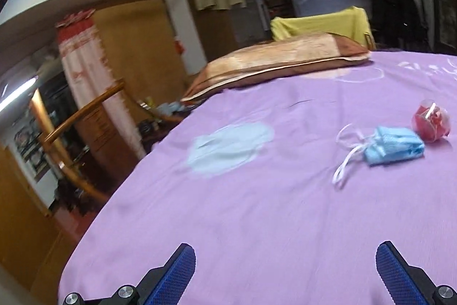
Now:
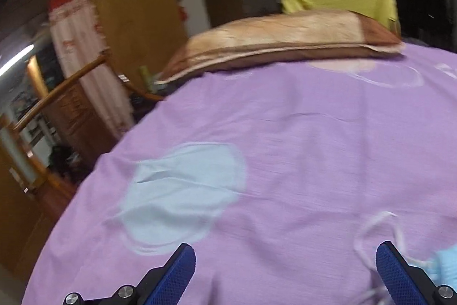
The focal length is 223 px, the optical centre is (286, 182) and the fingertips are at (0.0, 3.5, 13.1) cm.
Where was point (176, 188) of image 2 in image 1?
[229, 143]
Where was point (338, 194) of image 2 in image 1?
[328, 130]
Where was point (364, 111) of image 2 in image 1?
[341, 95]
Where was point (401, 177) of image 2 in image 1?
[365, 120]
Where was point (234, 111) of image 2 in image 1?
[256, 107]
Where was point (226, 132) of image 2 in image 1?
[254, 117]
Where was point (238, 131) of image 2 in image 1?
[263, 115]
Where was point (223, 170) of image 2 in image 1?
[259, 132]
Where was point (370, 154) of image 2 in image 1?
[346, 113]
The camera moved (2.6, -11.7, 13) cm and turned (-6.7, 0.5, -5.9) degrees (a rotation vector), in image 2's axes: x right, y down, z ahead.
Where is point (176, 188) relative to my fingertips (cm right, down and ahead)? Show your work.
In image 1: (229, 143)
Lens distortion: large, but it mostly cancels out here
Without the rotation = (229, 143) rotated by (6.7, -0.5, 5.9) degrees = (231, 109)
Shift in y = 109 − 188 = -79 px
Pixels from centre = 109 − 182 = -73 px
Depth = (focal length × move down − pixels from centre × move ahead) / shift = (223 × (-11.7) − (-73) × 13) / (-79) = (-2609.1 − (-949)) / (-79) = -1660.1 / (-79) = 21.0 cm
Right of the camera ≈ -11.4 cm
Down from the camera ≈ 0.6 cm
Offset = (right, down, depth) − fingertips = (-11.4, 0.6, 21.0) − (0.0, 3.5, 13.1) = (-11.4, -2.9, 7.9) cm
Between the fingers? no
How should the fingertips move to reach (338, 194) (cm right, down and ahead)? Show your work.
In image 1: (328, 130)
Lens distortion: small
Without the rotation = (328, 130) rotated by (6.7, -0.5, 5.9) degrees = (334, 106)
Shift in y = 106 − 194 = -88 px
Pixels from centre = 106 − 182 = -76 px
Depth = (focal length × move down − pixels from centre × move ahead) / shift = (223 × (-11.7) − (-76) × 13) / (-88) = (-2609.1 − (-988)) / (-88) = -1621.1 / (-88) = 18.4 cm
Right of the camera = (x − centre x) × depth / focal length = (338 − 286) × 18.4 / 223 = 4.3 cm
Down from the camera = (y − centre y) × depth / focal length = (194 − 182) × 18.4 / 223 = 1.0 cm
Offset = (right, down, depth) − fingertips = (4.3, 1.0, 18.4) − (0.0, 3.5, 13.1) = (4.3, -2.5, 5.3) cm
Between the fingers? no
